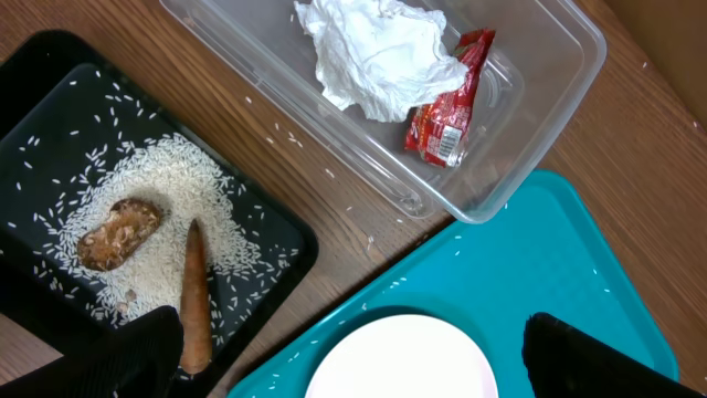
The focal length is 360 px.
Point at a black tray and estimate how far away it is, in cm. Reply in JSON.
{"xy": [50, 108], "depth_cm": 29.2}
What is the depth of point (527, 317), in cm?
37.1
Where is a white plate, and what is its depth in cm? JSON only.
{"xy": [409, 357], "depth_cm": 34.0}
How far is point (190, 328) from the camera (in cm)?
28.9
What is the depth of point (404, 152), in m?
0.344
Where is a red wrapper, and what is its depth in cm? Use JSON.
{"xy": [438, 131], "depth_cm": 33.4}
